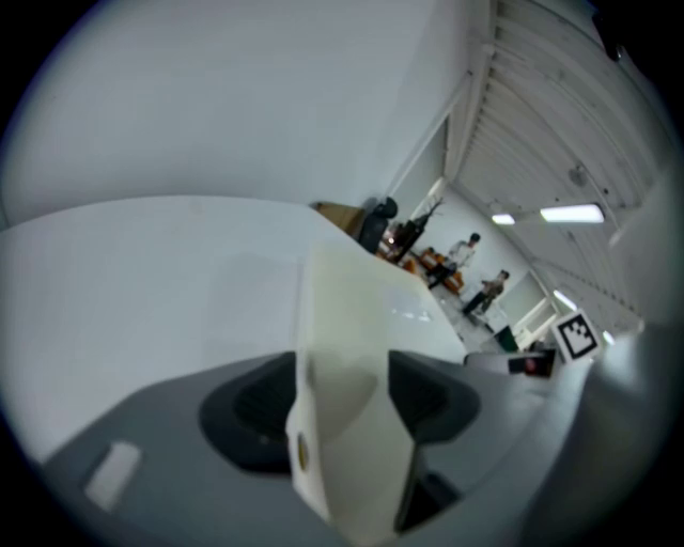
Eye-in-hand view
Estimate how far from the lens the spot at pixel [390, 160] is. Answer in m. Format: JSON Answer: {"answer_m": 0.951}
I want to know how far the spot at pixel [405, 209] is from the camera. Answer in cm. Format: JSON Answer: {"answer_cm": 297.5}
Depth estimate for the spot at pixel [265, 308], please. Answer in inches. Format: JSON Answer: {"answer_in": 6.8}
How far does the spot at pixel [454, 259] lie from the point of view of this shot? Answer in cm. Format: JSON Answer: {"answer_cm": 267.5}
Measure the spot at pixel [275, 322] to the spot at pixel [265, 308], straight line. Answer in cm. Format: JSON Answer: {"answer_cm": 2.1}
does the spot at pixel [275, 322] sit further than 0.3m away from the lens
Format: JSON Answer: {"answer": false}
